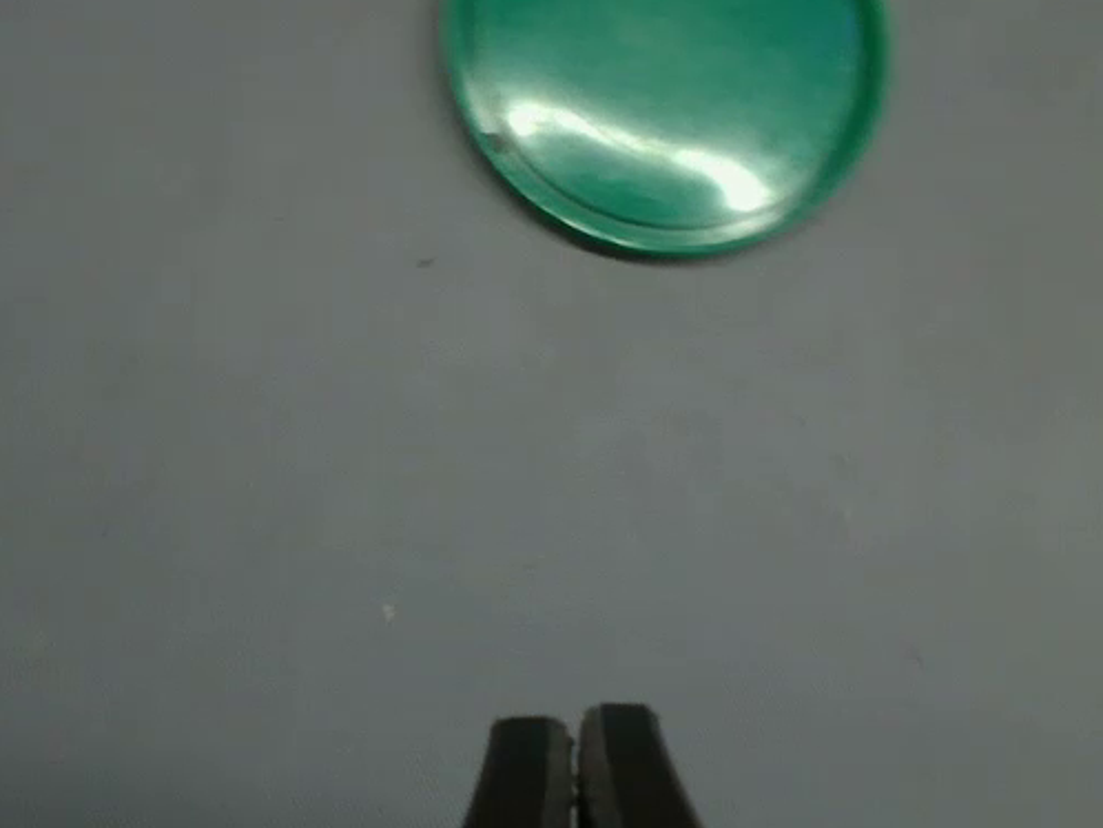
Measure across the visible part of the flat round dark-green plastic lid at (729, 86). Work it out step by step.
Physical size ≈ 8.6 cm
Edges: (452, 86), (882, 86)
Size in the image = 882 - 452 = 430 px
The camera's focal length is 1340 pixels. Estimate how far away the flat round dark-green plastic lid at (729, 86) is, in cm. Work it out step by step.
Distance = focal length · physical size / size in the image = 1340 · 8.6 / 430 = 26.8 cm
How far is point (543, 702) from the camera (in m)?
0.255
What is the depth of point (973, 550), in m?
0.265
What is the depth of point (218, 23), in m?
0.265
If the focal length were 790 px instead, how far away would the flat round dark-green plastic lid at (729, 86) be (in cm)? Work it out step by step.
Distance = focal length · physical size / size in the image = 790 · 8.6 / 430 = 15.8 cm
